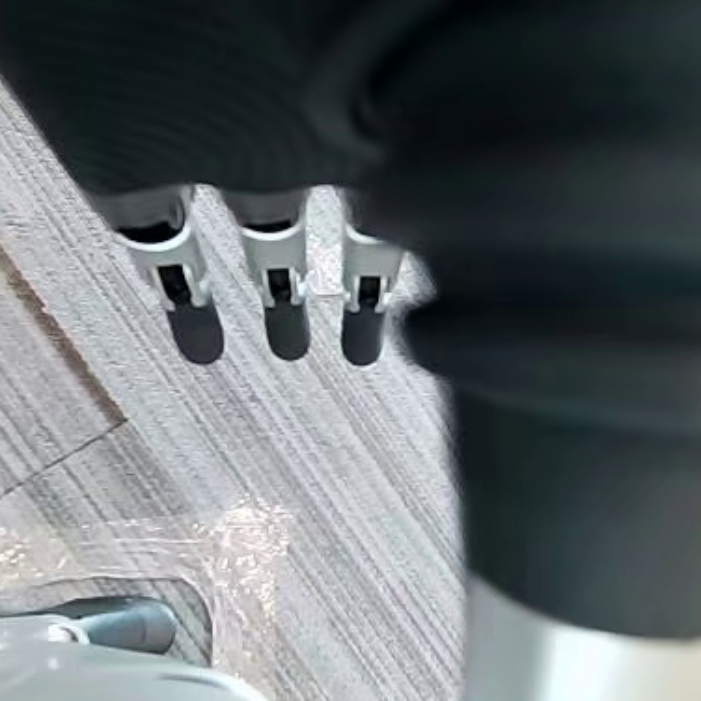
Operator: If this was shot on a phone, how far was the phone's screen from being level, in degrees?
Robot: About 18°
